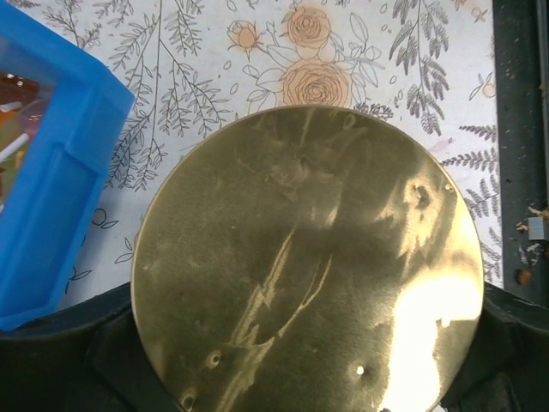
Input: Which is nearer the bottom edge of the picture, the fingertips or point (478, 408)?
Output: point (478, 408)
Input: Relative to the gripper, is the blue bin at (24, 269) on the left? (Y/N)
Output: Y
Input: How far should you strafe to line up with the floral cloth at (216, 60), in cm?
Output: left 5.8
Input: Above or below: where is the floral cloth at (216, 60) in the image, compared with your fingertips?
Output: above
